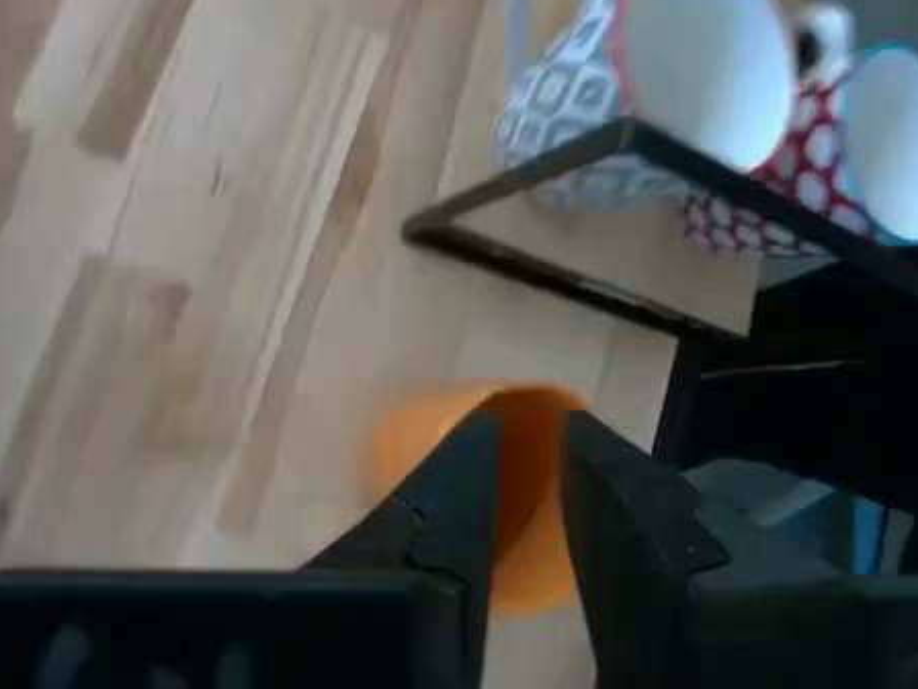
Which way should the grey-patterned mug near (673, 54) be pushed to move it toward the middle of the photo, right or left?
left
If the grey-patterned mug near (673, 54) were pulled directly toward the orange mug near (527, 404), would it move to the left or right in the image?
left
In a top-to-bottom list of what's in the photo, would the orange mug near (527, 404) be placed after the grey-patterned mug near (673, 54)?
yes
